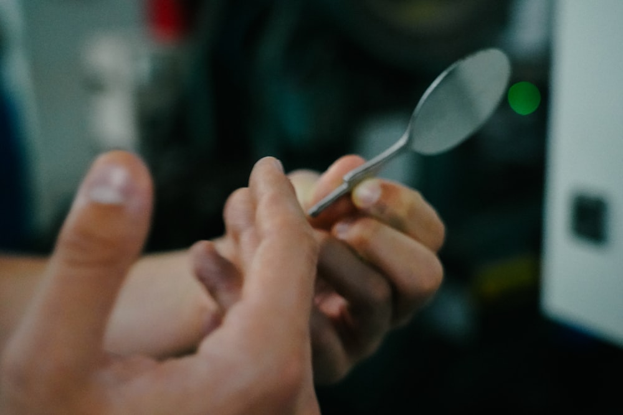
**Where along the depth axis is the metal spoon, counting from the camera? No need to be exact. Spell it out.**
Twenty-five centimetres

